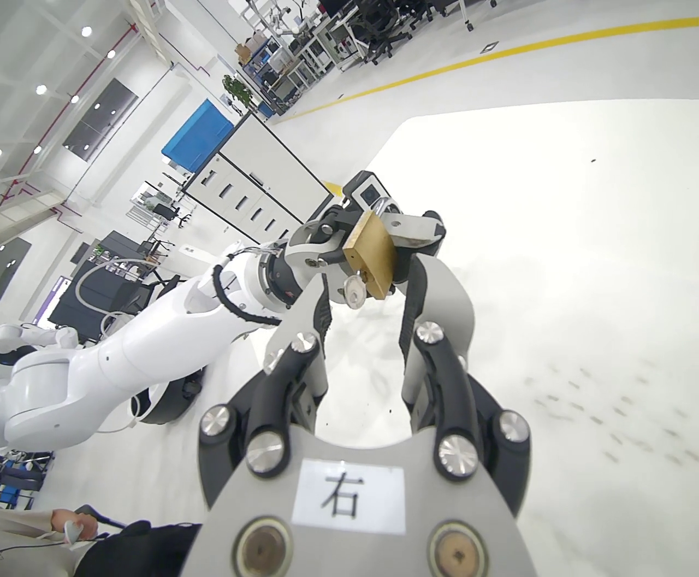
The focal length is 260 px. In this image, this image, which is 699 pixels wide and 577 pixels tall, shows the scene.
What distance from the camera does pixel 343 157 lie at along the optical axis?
2.911 meters

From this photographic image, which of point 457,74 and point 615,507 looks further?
point 457,74

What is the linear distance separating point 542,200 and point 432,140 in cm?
25.7

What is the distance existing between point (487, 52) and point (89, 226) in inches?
269.00

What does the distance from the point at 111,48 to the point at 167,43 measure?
108.2cm

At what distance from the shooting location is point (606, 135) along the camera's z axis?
10.51 inches

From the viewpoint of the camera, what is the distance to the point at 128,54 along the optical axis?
454.3cm

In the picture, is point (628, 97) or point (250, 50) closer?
point (628, 97)

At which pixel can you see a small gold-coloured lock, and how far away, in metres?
[371, 253], 0.153 metres

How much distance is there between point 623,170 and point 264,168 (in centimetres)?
225.6

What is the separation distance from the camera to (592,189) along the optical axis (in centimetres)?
25.1

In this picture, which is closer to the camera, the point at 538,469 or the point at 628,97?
the point at 538,469

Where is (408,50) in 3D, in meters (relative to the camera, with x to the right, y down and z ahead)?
(0.666, -3.017, 3.376)

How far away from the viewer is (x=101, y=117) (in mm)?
4625

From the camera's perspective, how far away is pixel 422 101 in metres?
2.369

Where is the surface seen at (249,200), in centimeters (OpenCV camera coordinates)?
(-90.0, -62.6, 214.0)

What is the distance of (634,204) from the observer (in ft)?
0.724

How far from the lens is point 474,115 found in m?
0.427

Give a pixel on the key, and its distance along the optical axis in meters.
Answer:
[354,290], 0.147 meters
